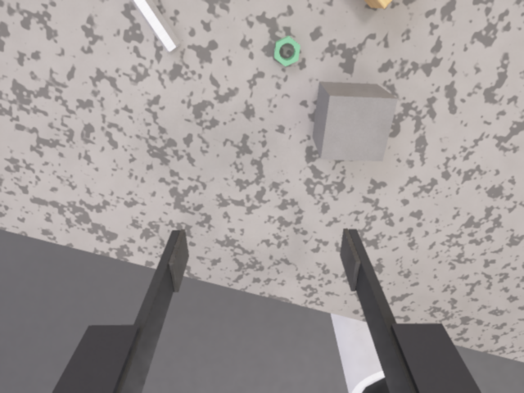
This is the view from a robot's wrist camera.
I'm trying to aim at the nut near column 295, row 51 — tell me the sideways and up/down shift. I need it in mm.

Right 17 mm, up 63 mm.

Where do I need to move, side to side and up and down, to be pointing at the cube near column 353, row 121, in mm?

Right 45 mm, up 33 mm.

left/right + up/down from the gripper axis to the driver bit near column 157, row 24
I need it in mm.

Left 54 mm, up 76 mm.

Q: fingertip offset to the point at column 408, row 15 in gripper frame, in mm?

Right 76 mm, up 79 mm, forward 91 mm.

